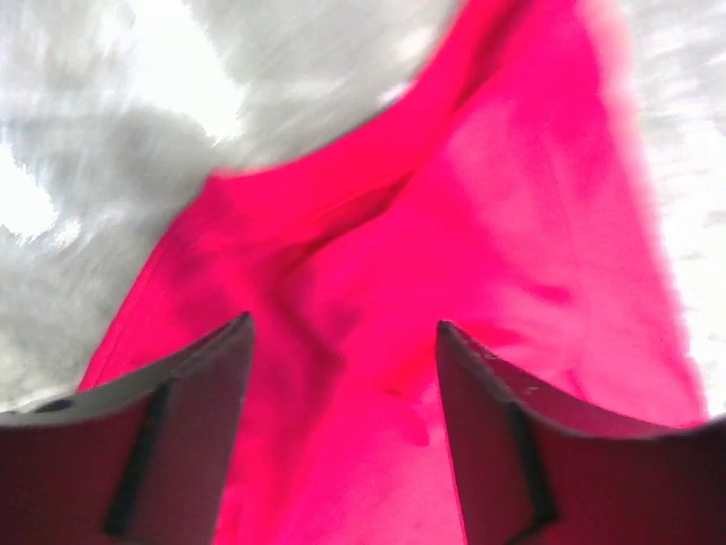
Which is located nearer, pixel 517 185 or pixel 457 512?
pixel 517 185

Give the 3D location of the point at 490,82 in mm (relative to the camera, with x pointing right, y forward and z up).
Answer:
(58, 198, 87)

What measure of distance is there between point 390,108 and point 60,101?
0.122 metres

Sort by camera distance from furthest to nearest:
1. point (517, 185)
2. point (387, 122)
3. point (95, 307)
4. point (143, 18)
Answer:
point (517, 185), point (387, 122), point (95, 307), point (143, 18)

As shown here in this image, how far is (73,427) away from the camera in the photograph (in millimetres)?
58

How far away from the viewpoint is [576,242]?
0.261m

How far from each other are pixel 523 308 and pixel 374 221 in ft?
0.357

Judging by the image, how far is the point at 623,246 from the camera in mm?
283

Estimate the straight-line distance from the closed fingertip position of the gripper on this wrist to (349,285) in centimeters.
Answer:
6.0

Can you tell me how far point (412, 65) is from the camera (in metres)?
0.190

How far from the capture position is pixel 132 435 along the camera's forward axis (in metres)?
0.072

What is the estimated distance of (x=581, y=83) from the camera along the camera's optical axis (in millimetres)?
221

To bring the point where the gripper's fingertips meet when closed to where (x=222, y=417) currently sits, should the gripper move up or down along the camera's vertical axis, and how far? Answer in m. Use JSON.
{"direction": "down", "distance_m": 0.020}

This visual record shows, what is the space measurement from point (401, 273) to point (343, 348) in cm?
4.6

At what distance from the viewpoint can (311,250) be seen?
7.72 inches

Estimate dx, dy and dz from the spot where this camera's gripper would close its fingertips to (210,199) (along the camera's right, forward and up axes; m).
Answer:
(-0.053, 0.024, 0.047)

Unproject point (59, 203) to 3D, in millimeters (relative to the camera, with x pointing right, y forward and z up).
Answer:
(-105, 153, 25)

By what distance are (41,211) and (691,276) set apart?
0.407m

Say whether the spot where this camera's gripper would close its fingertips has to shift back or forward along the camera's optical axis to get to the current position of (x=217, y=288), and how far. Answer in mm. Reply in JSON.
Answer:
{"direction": "forward", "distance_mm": 36}

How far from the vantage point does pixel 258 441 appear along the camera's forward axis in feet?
0.704

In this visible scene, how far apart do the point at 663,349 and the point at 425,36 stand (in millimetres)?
296

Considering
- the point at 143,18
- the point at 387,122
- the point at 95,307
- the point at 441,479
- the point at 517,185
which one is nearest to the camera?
the point at 143,18

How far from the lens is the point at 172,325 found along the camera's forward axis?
0.182m

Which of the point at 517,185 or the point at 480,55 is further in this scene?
the point at 517,185

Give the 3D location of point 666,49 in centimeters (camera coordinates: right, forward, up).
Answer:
(17.3, 24.9, 12.8)

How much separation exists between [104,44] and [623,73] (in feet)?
0.821

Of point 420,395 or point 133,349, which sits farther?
point 420,395
